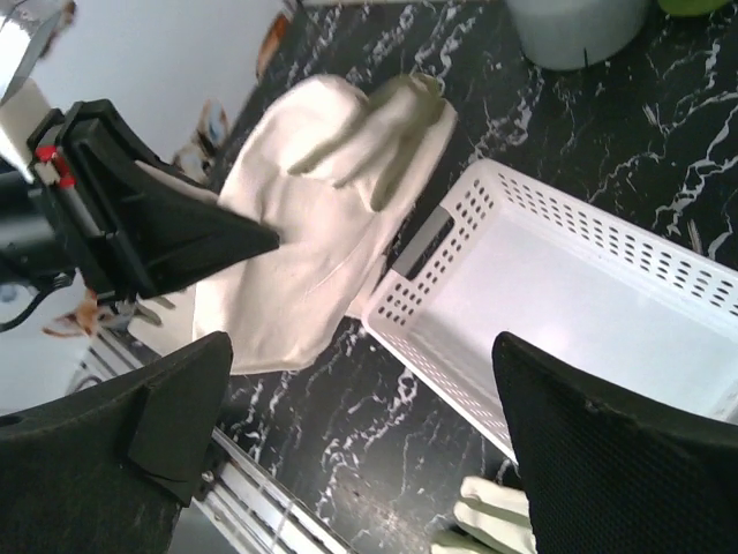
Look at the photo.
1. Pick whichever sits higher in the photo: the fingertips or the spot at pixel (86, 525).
the fingertips
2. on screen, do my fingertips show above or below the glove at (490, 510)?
above
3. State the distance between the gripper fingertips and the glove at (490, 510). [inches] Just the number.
13.2
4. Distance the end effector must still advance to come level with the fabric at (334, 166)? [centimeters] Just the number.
12.4
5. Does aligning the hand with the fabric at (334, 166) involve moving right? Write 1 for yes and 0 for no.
0
